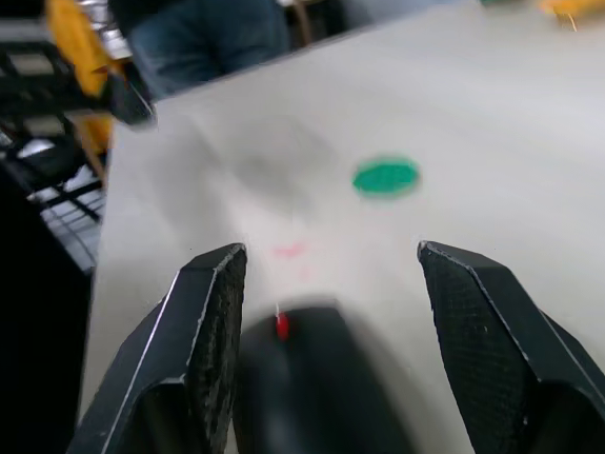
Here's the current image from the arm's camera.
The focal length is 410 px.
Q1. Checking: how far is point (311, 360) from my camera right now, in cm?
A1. Estimated at 15.8 centimetres.

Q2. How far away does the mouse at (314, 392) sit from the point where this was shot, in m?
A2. 0.147 metres from the camera.

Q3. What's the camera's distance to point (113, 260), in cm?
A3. Maybe 30.0 centimetres.

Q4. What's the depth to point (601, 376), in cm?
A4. Roughly 5.9 centimetres.

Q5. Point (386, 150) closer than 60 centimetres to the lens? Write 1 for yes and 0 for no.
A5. 1

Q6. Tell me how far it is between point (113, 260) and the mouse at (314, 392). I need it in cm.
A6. It comes to 21.2 centimetres.

